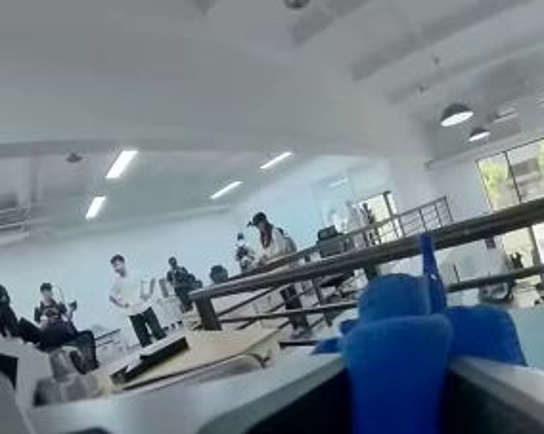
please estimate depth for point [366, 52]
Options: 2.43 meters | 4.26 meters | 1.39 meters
4.26 meters
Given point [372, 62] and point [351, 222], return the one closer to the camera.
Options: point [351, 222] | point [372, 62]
point [372, 62]
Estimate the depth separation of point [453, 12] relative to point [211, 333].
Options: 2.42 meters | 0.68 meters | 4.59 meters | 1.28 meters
1.28 meters
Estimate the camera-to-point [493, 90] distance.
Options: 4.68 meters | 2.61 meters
4.68 meters
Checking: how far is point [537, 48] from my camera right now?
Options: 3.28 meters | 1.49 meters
3.28 meters
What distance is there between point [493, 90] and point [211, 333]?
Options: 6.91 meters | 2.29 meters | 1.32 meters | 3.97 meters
6.91 meters
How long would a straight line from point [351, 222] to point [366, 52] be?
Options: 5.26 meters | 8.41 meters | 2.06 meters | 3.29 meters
3.29 meters
